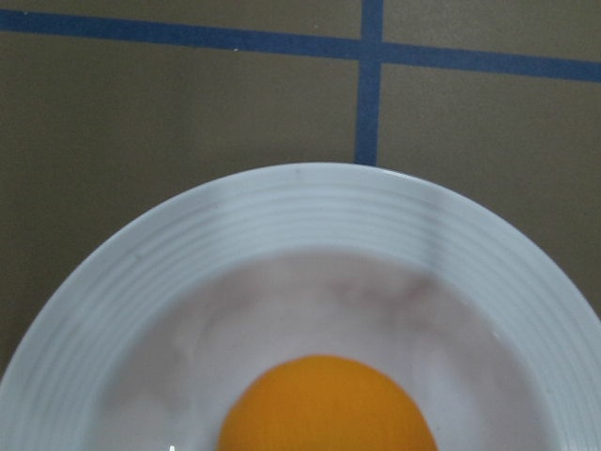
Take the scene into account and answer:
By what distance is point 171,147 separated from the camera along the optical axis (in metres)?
0.190

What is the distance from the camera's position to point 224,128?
0.628 ft

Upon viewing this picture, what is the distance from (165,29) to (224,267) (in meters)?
0.115

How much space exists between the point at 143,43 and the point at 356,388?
17.2 cm

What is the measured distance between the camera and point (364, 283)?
0.168 m

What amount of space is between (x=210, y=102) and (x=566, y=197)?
0.163m

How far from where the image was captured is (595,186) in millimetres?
194

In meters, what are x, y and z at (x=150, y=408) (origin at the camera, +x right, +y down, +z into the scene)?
(-0.055, 0.067, 0.161)

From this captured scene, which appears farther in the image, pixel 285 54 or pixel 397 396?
pixel 285 54

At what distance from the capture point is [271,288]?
0.168 meters

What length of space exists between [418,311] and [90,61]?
0.579 ft

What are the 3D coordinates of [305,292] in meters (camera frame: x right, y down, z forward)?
(0.002, 0.025, 0.170)

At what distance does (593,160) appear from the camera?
7.71 inches

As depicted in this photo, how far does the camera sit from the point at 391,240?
16.1cm

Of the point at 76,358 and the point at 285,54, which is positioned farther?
the point at 285,54

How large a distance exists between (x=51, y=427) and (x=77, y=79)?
142mm

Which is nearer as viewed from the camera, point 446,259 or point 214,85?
point 446,259

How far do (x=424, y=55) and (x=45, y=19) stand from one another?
17.3 cm

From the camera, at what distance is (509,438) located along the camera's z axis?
161mm

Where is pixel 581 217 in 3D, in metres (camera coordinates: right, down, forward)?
(0.124, -0.004, 0.192)

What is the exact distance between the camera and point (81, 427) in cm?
15.0
